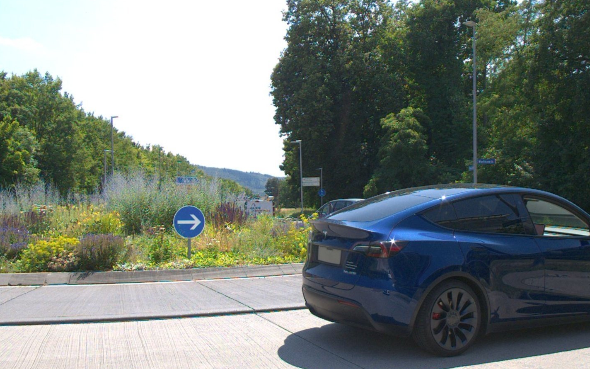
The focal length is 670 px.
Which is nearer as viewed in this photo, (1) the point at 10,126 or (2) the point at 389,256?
(2) the point at 389,256

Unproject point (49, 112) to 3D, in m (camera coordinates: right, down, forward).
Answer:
(-27.25, -7.58, 74.86)

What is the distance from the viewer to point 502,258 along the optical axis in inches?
264

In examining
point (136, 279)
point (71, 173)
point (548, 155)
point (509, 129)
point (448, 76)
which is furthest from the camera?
point (71, 173)

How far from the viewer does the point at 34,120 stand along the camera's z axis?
7727 cm

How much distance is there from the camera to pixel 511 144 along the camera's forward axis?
135 ft

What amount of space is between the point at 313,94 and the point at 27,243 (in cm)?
4596

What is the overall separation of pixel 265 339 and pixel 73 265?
5.39 metres

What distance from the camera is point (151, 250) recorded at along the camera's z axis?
1328cm

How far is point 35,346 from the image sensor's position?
22.4 ft

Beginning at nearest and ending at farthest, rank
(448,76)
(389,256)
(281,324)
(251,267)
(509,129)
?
1. (389,256)
2. (281,324)
3. (251,267)
4. (509,129)
5. (448,76)

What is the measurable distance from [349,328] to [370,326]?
0.63ft

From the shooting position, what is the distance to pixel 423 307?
20.2ft

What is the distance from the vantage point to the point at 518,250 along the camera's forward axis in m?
6.76

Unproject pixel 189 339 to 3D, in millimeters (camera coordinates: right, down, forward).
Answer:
(-1117, 1559, 7050)

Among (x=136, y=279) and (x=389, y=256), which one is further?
(x=136, y=279)

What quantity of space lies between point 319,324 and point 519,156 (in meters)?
37.6

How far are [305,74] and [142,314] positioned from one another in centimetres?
5282

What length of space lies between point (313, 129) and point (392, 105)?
23.4 ft

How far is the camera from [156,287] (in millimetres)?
10452

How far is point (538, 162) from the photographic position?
1530 inches

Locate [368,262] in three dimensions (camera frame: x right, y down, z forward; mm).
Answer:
(675, 674, 6072)

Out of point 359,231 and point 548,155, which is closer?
point 359,231
